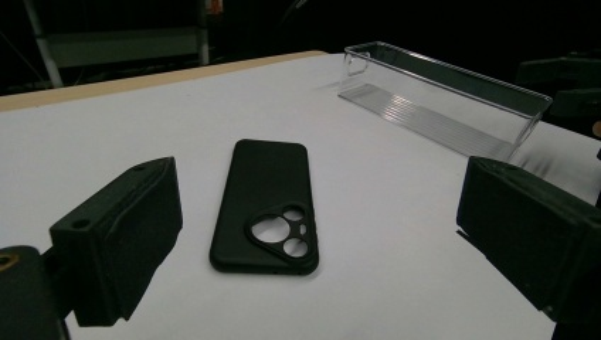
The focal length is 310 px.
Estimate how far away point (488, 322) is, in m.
0.207
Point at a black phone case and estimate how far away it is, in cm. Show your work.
Location: (265, 206)
Opposite edges: (222, 205), (312, 209)
Span in pixels = sqrt((312 - 222)^2 + (209 - 205)^2) = 90 px
True span: about 7.4 cm
Depth = focal length * true span / span in pixels = 310 * 7.4 / 90 = 25.5 cm
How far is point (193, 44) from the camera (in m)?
1.784
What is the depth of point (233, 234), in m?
0.228
